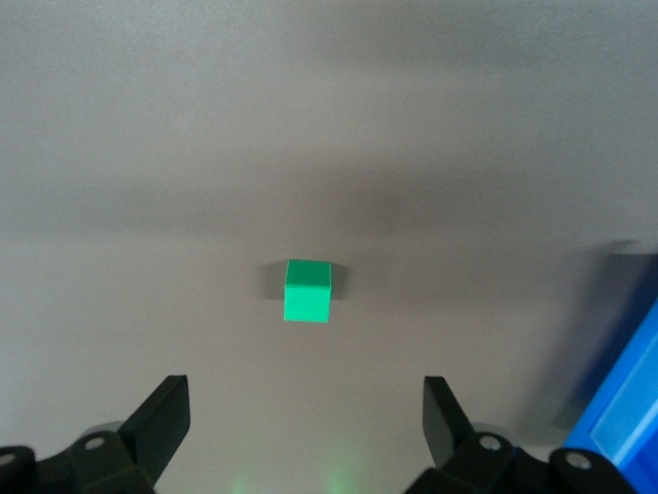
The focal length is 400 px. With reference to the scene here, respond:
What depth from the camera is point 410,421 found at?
42.2cm

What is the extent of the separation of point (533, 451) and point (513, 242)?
30.0 cm

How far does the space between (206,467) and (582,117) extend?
50.9 centimetres

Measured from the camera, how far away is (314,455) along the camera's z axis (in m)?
0.455

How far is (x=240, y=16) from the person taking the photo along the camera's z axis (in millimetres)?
223

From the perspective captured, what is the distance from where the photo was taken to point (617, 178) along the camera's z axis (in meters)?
0.276

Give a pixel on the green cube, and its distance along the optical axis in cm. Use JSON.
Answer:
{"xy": [306, 291], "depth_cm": 28.5}

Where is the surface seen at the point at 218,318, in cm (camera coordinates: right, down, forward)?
(-9.8, 5.8, 34.3)

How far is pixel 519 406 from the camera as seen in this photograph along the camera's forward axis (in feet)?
1.341

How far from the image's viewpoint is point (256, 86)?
244 millimetres

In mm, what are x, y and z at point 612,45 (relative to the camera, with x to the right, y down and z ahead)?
(164, -120, 231)

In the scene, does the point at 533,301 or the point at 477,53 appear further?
the point at 533,301

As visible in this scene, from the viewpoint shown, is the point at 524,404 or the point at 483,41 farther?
the point at 524,404

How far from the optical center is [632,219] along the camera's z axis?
293 mm

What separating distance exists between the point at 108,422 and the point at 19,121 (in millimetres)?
312

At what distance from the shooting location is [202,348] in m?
0.362

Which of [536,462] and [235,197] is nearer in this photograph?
[536,462]

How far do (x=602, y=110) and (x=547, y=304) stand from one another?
0.522 ft
